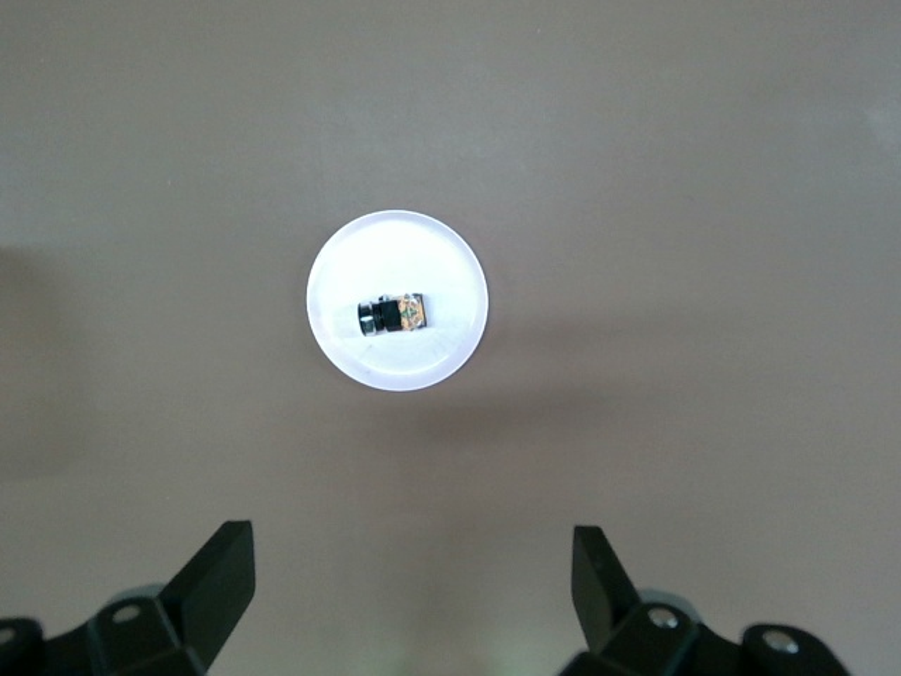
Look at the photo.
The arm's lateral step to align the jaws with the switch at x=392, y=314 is 5 centimetres to the left.
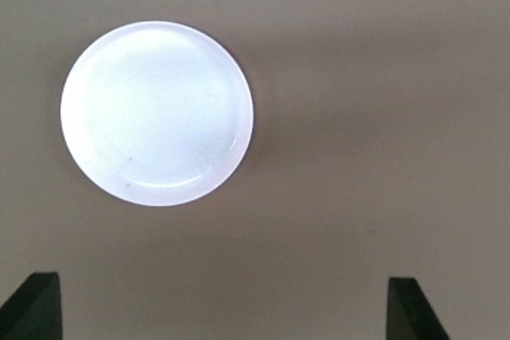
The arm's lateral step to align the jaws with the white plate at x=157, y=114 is 9 centimetres to the left.
